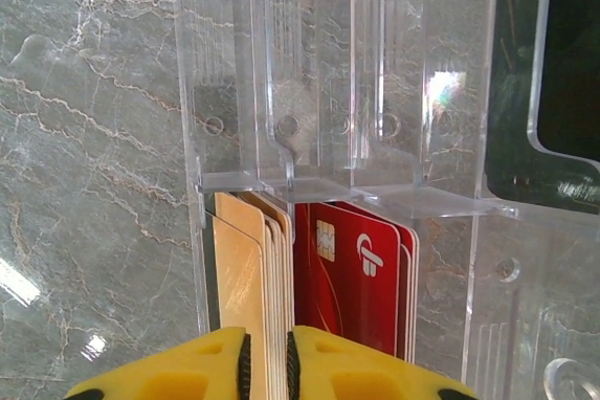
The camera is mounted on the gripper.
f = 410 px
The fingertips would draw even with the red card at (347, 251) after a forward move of 22 millimetres.
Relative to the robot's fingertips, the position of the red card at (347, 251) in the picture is higher.
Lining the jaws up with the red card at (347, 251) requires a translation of 20 millimetres right and 10 millimetres up.
